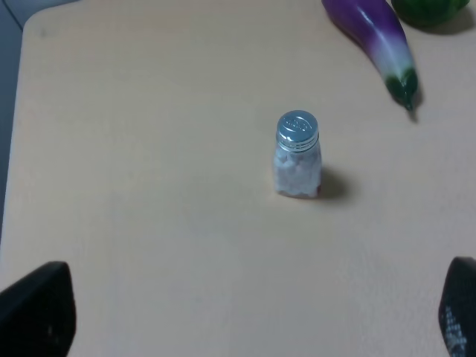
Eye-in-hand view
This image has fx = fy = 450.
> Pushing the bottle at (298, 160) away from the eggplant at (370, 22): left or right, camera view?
Left.
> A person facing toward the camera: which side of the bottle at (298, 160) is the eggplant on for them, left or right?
Left.
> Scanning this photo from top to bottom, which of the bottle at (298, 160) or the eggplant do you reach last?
The bottle.
